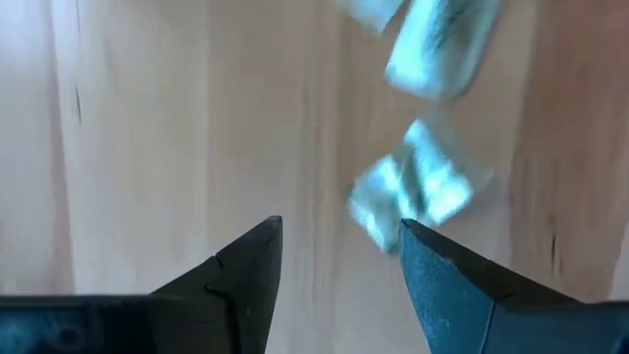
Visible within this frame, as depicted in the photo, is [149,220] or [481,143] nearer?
[481,143]

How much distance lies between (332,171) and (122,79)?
11.7 cm

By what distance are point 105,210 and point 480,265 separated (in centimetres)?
18.6

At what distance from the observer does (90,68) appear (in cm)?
16.3

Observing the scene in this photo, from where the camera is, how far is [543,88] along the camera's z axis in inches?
4.77

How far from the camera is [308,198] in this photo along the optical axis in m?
0.149

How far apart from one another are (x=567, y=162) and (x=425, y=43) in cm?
7.3

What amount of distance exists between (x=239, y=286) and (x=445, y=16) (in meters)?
0.118

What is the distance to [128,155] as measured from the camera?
16.7cm

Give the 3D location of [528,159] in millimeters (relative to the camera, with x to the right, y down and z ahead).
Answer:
(85, -8, 127)

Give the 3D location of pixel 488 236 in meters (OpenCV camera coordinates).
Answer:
(0.073, 0.024, 0.135)

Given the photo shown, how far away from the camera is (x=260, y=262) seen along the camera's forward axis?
3.19 inches

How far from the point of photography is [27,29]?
0.547 feet

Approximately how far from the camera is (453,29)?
12.0 cm

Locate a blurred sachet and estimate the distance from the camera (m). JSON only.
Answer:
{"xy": [418, 187], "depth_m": 0.134}

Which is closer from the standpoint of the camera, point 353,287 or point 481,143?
point 481,143

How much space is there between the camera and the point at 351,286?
0.152 metres
